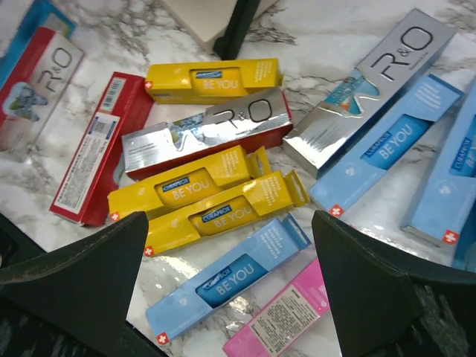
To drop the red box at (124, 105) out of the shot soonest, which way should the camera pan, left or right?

right

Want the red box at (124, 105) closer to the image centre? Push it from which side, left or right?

left

